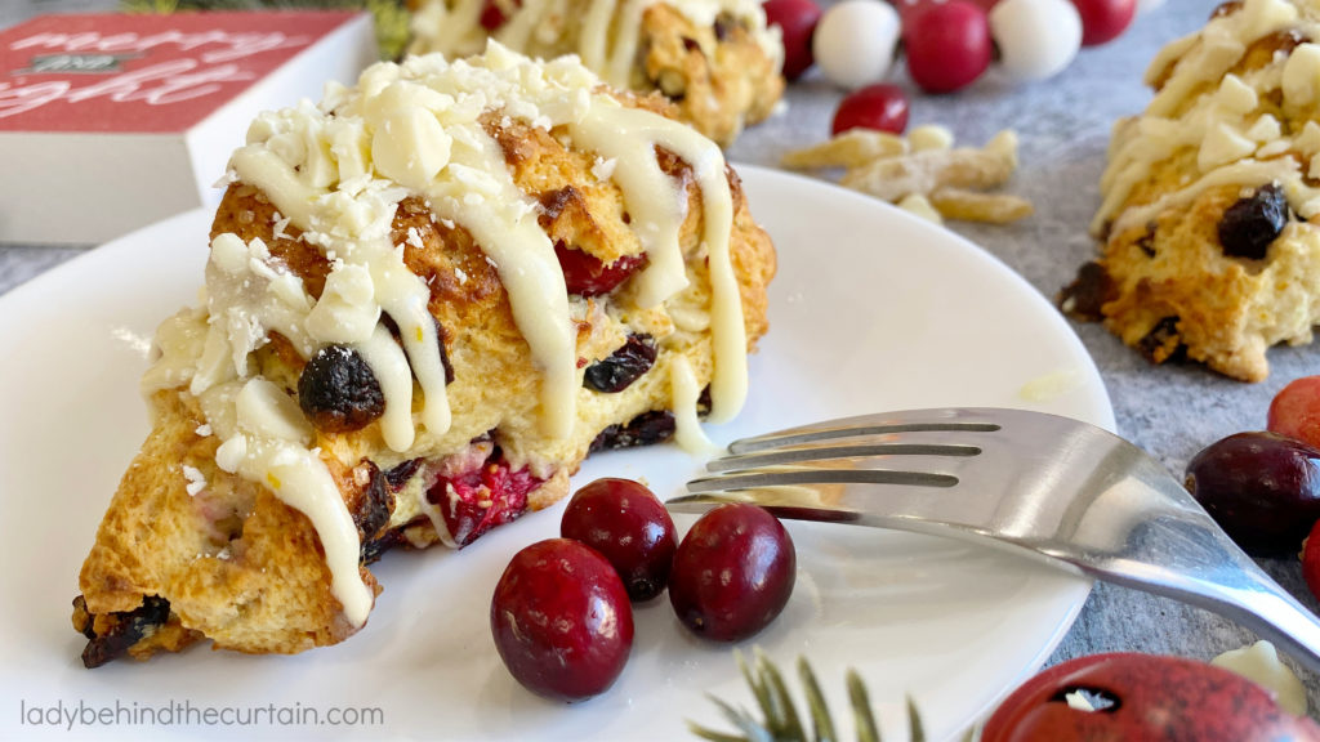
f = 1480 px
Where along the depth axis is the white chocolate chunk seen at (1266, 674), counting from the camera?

approximately 15.9 centimeters

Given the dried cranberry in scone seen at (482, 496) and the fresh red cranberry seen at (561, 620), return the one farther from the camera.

the dried cranberry in scone

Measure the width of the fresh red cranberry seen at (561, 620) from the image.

approximately 1.4 centimeters

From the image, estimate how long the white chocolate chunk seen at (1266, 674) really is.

approximately 1.0 centimeters

